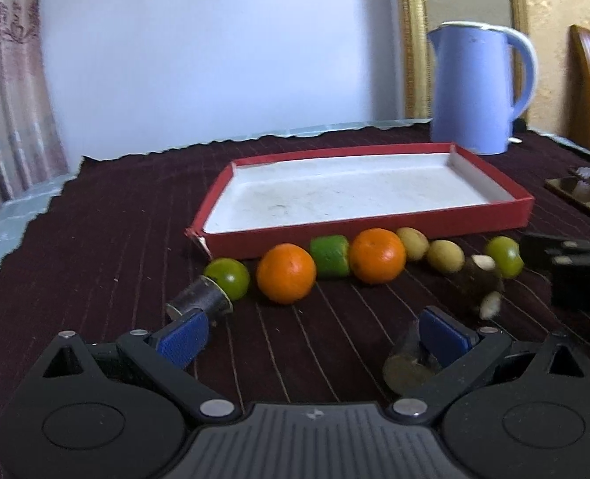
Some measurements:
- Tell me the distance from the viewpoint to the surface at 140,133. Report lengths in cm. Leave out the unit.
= 97.0
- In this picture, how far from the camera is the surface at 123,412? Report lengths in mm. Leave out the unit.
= 55
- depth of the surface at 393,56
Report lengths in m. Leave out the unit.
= 0.822
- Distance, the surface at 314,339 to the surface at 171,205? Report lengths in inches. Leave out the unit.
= 11.7
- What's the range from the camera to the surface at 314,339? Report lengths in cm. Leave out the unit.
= 20.2
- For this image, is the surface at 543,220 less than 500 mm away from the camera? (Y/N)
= Y
